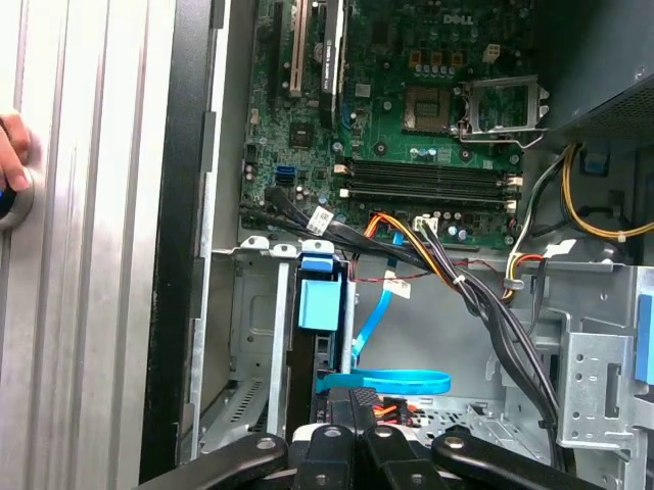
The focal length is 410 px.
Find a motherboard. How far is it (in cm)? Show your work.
Location: (395, 107)
Edge pixels: (250, 100), (535, 127)
Size in pixels = sqrt((535 - 250)^2 + (127 - 100)^2) = 286 px
True size: about 24.5 cm
Distance = focal length * true size / size in pixels = 410 * 24.5 / 286 = 35.1 cm
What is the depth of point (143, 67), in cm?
38.5
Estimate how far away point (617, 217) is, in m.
0.361
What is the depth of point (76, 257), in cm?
38.4
